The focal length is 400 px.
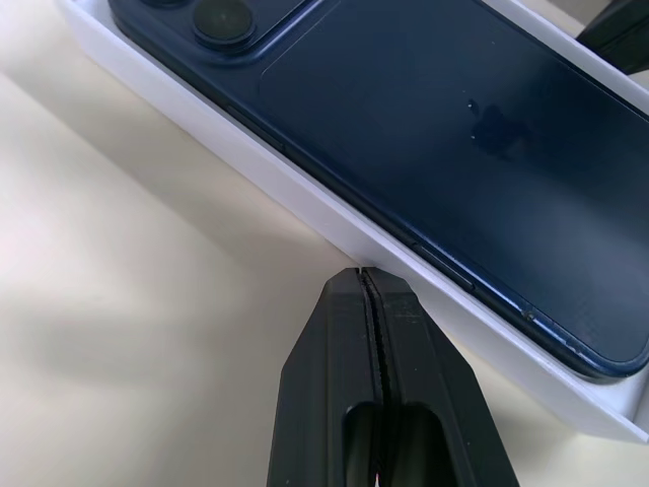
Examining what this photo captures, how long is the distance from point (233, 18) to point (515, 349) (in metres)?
0.097

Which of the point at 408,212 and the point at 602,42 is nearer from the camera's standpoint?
the point at 408,212

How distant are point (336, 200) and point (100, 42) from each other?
0.071m

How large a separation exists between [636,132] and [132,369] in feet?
0.469

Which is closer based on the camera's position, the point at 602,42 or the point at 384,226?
the point at 384,226

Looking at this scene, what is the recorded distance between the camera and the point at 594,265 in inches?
3.49

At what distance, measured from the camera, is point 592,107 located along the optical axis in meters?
0.110

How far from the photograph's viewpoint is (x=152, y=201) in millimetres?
104

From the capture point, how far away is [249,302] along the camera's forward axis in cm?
9.9

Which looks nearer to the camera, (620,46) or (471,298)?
(471,298)

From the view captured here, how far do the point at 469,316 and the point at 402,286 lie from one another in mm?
17

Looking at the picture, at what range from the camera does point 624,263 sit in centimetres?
9.0

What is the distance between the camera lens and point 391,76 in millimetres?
97

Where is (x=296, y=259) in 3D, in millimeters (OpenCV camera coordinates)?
(-7, 4, 105)

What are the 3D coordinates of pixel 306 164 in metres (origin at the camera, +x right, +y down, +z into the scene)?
(-0.004, -0.018, 0.087)

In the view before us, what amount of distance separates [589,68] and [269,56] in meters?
0.093

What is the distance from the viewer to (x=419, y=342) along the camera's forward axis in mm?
65

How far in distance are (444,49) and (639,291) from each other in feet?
0.245

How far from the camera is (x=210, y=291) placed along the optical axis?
0.322ft

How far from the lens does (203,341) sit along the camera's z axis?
93 mm

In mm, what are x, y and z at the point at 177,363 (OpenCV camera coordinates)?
(-33, 27, 91)
